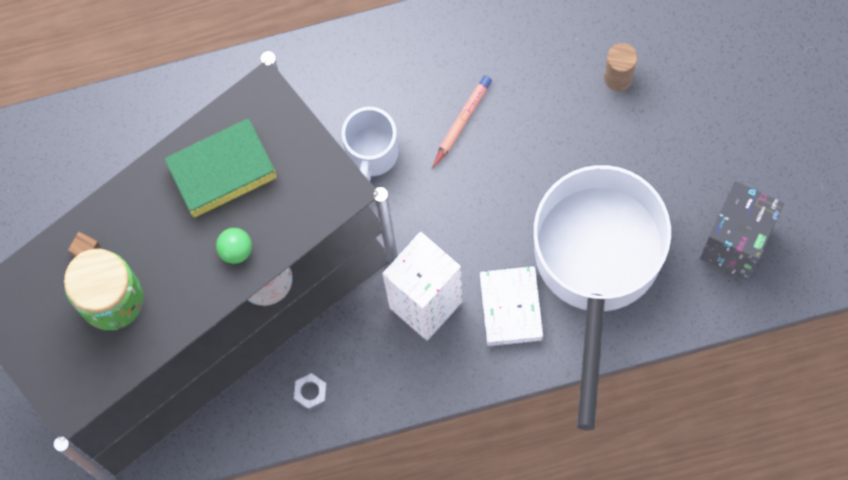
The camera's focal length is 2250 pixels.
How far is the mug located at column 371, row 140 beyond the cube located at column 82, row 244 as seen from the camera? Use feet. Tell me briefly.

It's 1.3 feet deeper.

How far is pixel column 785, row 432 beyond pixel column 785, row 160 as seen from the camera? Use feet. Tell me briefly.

It's 2.6 feet deeper.

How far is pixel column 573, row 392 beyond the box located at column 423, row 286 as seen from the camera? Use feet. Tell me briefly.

It's 3.5 feet deeper.

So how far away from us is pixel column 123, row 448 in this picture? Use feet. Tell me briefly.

Roughly 9.3 feet.

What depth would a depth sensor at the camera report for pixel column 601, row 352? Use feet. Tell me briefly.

That's 9.4 feet.

